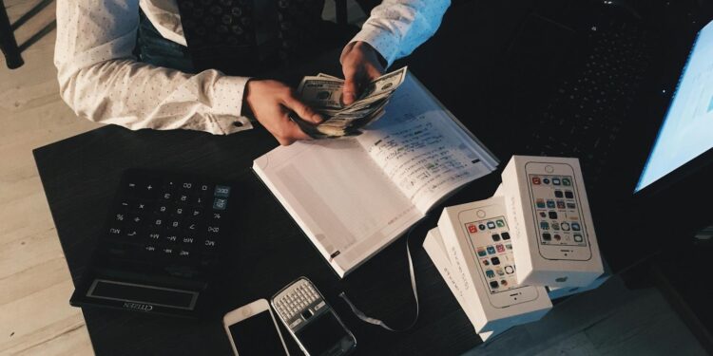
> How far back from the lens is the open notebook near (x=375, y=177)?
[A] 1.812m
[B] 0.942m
B
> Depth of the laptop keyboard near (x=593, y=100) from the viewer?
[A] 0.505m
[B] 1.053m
B
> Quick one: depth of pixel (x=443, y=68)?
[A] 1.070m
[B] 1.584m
A
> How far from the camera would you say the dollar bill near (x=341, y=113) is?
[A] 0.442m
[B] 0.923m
B
